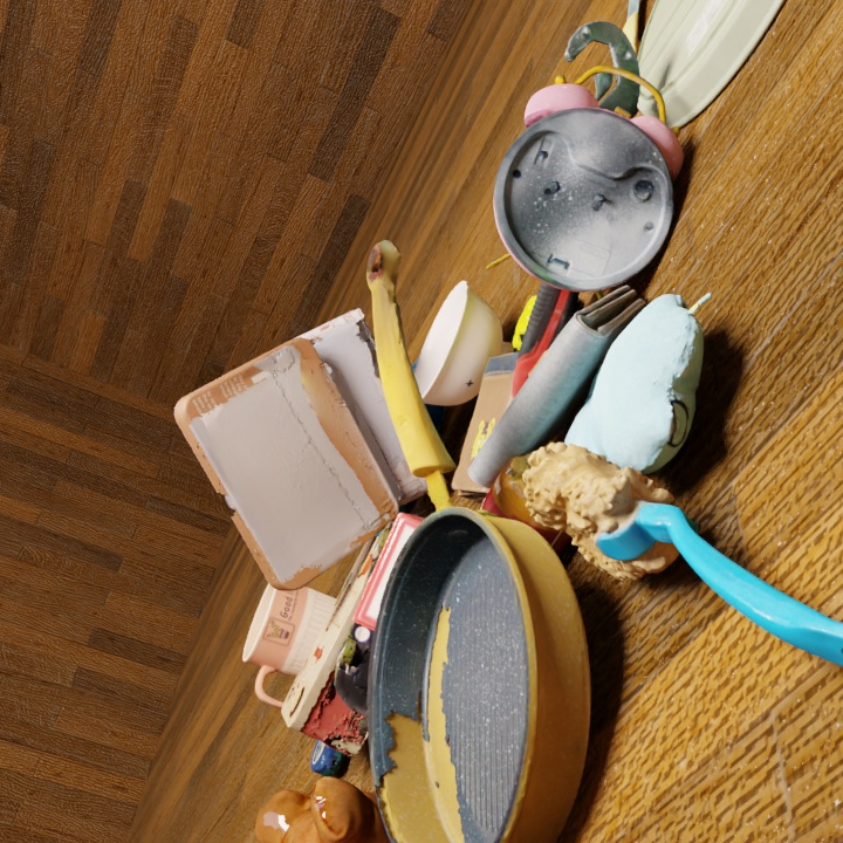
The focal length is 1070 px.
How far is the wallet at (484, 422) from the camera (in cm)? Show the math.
Edge pixels: (505, 353), (468, 495)
Actual size ~ 11.6 cm
Apparent size = sqrt((505 - 468)**2 + (495 - 353)**2) = 147 px
Depth = focal length * actual size / apparent size = 1070 * 11.6 / 147 = 84.4 cm
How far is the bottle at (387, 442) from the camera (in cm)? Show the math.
Edge pixels: (351, 346), (415, 514)
Actual size ~ 18.4 cm
Apparent size = sqrt((415 - 351)**2 + (514 - 346)**2) = 180 px
Depth = focal length * actual size / apparent size = 1070 * 18.4 / 180 = 109.4 cm
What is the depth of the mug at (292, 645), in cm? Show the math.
Edge pixels: (307, 587), (262, 701)
Actual size ~ 11.7 cm
Apparent size = sqrt((307 - 262)**2 + (701 - 587)**2) = 123 px
Depth = focal length * actual size / apparent size = 1070 * 11.7 / 123 = 101.8 cm
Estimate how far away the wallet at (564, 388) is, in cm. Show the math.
Edge pixels: (629, 286), (481, 492)
Actual size ~ 16.1 cm
Apparent size = sqrt((629 - 481)**2 + (492 - 286)**2) = 254 px
Depth = focal length * actual size / apparent size = 1070 * 16.1 / 254 = 67.8 cm
